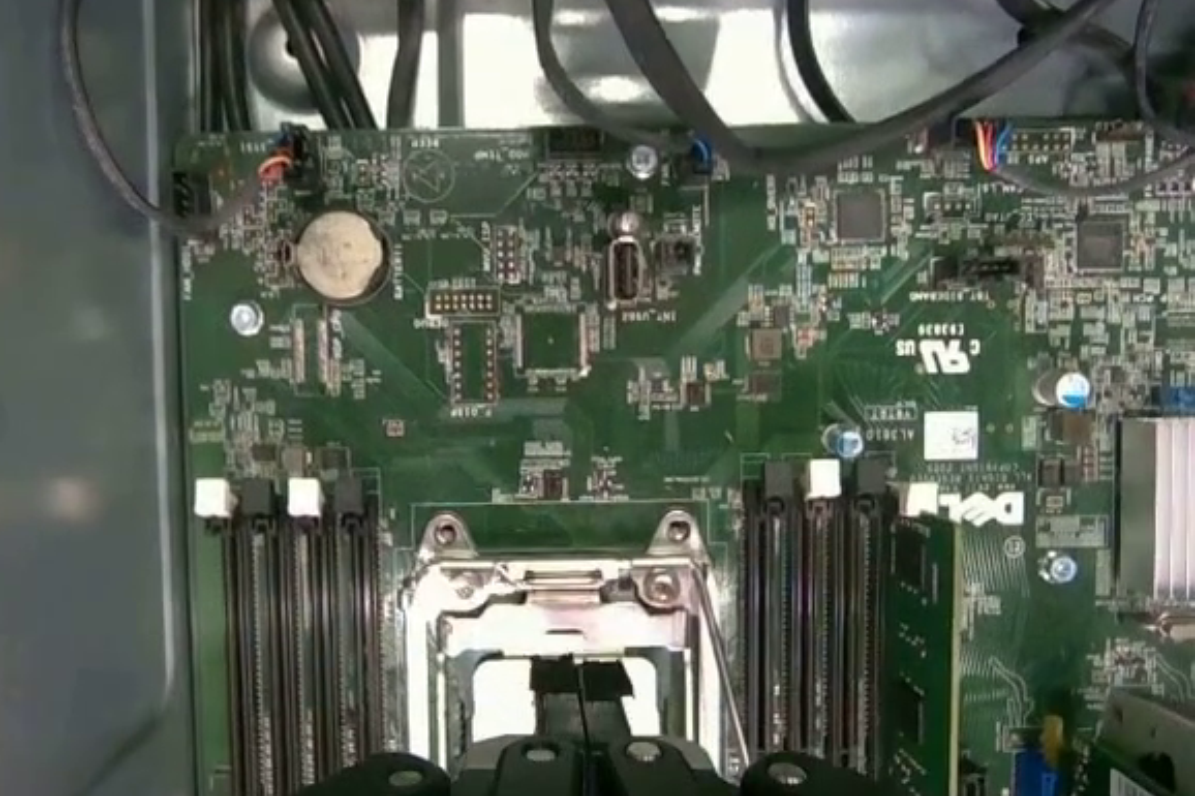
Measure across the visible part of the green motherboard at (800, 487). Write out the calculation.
Physical size ≈ 22.1 cm
Endpoints: (191, 484), (1154, 490)
Size in the image = √((1154 − 191)² + (490 − 484)²) = 963 px
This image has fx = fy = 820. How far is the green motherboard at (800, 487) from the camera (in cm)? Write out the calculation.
Depth = focal length × physical size ÷ size in the image = 820 × 22.1 ÷ 963 = 18.8 cm
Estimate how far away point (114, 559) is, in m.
0.170
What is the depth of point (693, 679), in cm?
19.7
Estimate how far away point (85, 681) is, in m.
0.158
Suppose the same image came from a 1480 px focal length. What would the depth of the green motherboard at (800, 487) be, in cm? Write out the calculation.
Depth = focal length × physical size ÷ size in the image = 1480 × 22.1 ÷ 963 = 34.0 cm
